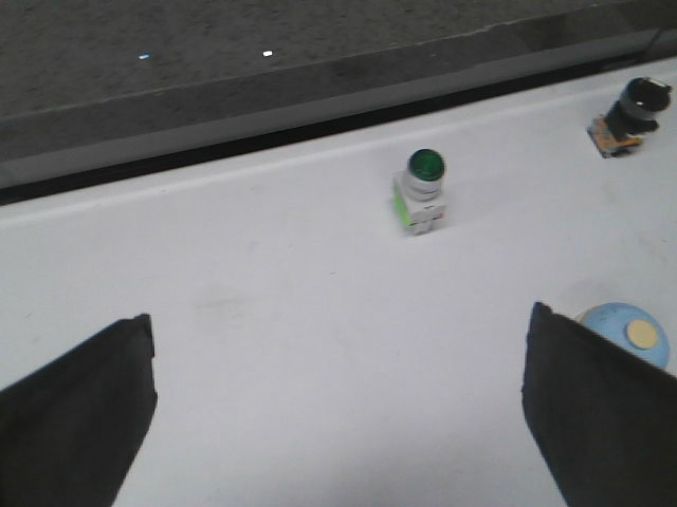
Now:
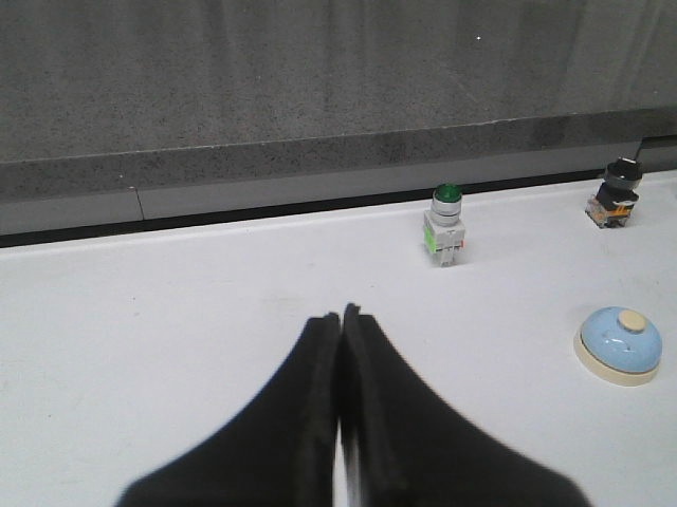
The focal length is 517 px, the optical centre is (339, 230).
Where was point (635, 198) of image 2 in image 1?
[653, 128]
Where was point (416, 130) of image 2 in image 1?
[381, 51]
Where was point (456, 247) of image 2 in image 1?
[434, 218]
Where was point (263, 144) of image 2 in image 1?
[161, 93]
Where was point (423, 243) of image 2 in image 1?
[393, 200]
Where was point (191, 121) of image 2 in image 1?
[47, 51]
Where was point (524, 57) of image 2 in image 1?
out of view
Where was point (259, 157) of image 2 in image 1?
[159, 110]
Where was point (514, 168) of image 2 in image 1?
[506, 72]
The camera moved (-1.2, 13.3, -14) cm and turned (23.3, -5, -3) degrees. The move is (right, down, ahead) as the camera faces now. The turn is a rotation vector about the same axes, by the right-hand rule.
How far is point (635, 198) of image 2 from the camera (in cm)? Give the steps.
Match in image 1: (653, 128)
Lens distortion: small
With the camera's turn undone = (653, 128) rotated by (-23.3, 5, 3) degrees = (722, 361)
Disparity in y = 361 - 198 = 163 px
Pixels from centre = 361 - 230 = 131 px
Depth = (focal length · move down - pixels from centre · move ahead) / disparity = (517 · 13.3 - 131 · (-14)) / 163 = (6876.1 - (-1834)) / 163 = 8710.1 / 163 = 53.4 cm
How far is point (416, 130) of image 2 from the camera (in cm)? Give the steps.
Match in image 1: (381, 51)
Lens distortion: small
With the camera's turn undone = (381, 51) rotated by (-23.3, 5, 3) degrees = (428, 271)
Disparity in y = 271 - 130 = 141 px
Pixels from centre = 271 - 230 = 41 px
Depth = (focal length · move down - pixels from centre · move ahead) / disparity = (517 · 13.3 - 41 · (-14)) / 141 = (6876.1 - (-574)) / 141 = 7450.1 / 141 = 52.8 cm
